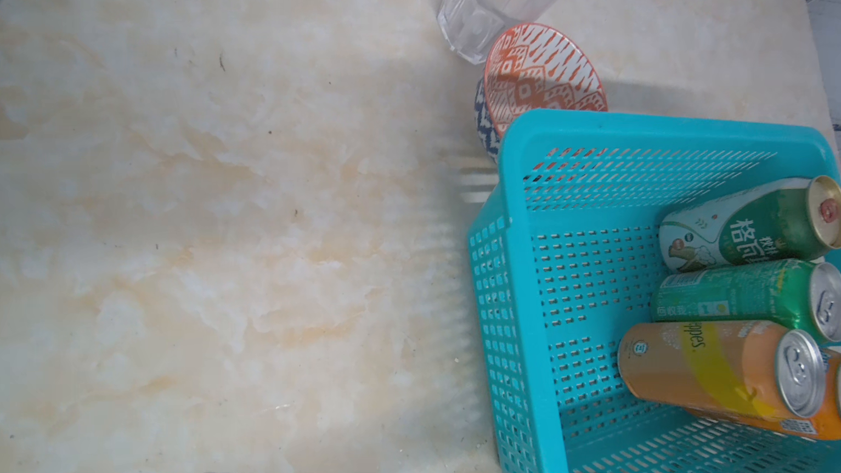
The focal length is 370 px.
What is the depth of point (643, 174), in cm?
29.0
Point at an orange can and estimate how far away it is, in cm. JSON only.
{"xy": [742, 367], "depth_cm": 24.2}
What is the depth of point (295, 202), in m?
0.26
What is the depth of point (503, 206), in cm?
19.6
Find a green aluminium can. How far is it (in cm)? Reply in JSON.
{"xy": [786, 219], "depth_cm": 27.1}
